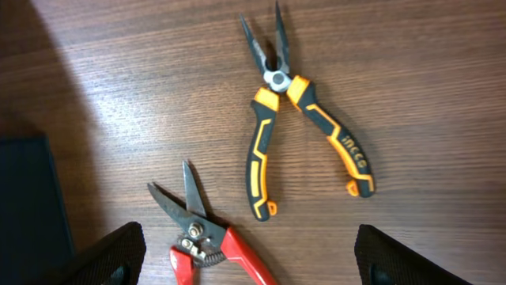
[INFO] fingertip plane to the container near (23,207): 10 centimetres
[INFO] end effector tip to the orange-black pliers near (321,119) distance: 11 centimetres
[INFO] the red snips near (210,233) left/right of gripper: left
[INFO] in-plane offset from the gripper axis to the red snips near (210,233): 3 centimetres left / 9 centimetres down
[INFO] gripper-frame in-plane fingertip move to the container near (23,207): 19 centimetres left / 7 centimetres down
